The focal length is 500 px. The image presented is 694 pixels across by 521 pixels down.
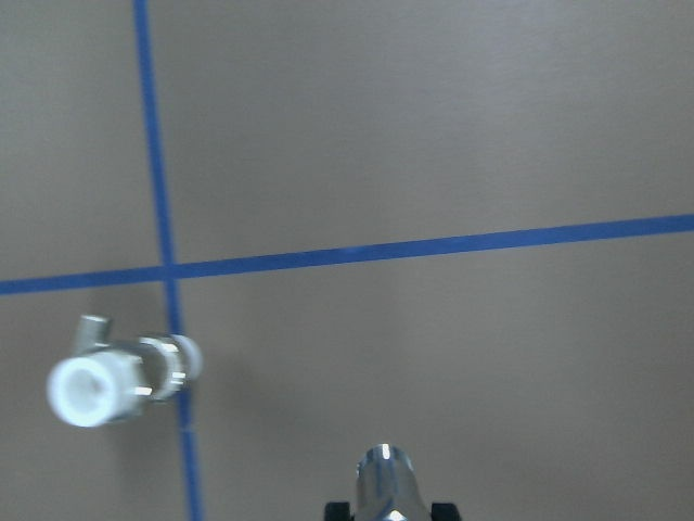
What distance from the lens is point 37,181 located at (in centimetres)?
35.8

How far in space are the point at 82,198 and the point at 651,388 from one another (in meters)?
0.388

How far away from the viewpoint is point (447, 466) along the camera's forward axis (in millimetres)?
311

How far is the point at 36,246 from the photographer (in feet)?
1.171

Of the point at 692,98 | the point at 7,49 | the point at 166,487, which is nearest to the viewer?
the point at 692,98

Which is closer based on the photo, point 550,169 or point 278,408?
point 550,169

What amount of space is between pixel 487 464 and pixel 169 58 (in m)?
0.338

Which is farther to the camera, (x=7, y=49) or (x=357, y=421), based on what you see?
(x=7, y=49)

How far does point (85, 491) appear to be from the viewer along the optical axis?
0.348 m

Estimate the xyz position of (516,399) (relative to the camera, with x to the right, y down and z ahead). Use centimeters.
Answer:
(10.3, 8.6, 30.5)

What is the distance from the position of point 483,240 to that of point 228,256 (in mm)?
166

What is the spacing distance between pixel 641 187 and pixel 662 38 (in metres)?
0.089

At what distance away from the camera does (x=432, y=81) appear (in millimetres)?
316

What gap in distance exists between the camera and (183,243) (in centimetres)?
34.0

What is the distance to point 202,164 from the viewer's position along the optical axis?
0.339 meters

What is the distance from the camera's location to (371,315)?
31.9 cm

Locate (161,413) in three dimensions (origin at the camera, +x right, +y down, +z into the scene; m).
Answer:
(-0.127, 0.105, 0.340)

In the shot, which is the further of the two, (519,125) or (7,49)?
(7,49)

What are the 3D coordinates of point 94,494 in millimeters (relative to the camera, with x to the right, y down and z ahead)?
(-176, 164, 347)

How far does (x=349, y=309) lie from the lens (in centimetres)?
32.1

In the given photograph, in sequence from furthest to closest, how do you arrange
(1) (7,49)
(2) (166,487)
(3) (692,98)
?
(1) (7,49) > (2) (166,487) > (3) (692,98)

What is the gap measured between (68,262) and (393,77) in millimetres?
257

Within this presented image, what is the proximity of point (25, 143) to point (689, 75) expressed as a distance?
0.440m
